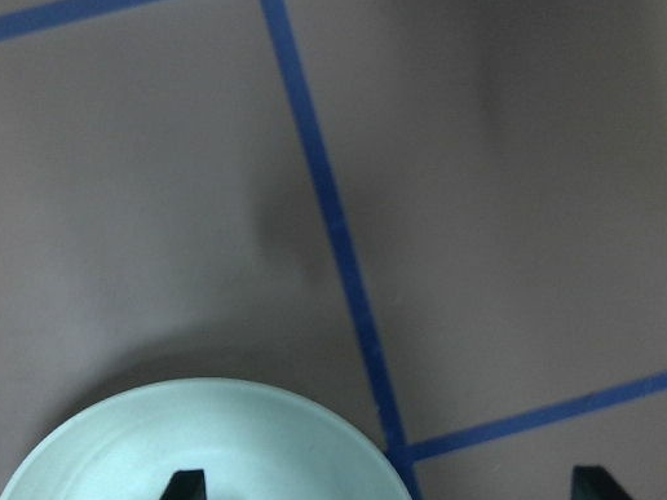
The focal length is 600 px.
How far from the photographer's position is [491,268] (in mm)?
281

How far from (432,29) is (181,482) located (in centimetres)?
21.2

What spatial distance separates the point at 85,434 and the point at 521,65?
25.3 centimetres

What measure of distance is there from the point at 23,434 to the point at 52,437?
3.6cm

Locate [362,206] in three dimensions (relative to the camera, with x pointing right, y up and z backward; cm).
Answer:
(1.3, 2.0, -27.3)

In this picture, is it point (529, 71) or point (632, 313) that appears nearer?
point (529, 71)

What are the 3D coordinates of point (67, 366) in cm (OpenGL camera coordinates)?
(-12.2, -5.4, -27.5)

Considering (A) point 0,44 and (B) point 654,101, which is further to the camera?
(B) point 654,101

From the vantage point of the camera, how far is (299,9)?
0.259 m

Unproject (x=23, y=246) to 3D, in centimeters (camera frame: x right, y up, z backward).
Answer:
(-13.7, 0.2, -26.6)

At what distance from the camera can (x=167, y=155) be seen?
0.264m

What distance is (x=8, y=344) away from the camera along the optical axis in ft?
0.891

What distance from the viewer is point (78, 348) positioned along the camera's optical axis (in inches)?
10.79

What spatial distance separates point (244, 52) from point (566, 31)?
143 mm

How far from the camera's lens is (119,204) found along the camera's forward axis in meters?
0.266

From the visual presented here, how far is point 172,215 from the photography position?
268 mm

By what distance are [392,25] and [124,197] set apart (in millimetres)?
139

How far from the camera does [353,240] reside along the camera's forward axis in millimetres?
275

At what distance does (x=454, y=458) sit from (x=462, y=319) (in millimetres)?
71

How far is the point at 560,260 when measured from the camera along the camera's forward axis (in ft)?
0.927
